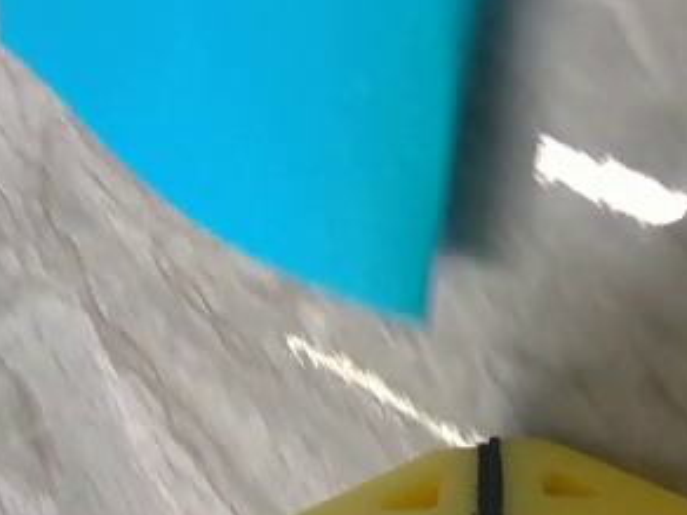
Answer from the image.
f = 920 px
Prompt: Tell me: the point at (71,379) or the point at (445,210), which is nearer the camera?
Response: The point at (445,210)

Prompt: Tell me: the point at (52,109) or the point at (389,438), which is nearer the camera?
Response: The point at (389,438)

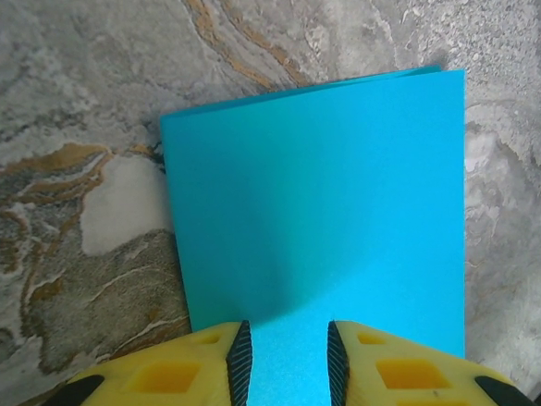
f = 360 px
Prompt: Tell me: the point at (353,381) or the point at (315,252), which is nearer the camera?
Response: The point at (353,381)

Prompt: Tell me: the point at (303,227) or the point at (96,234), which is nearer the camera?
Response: The point at (96,234)

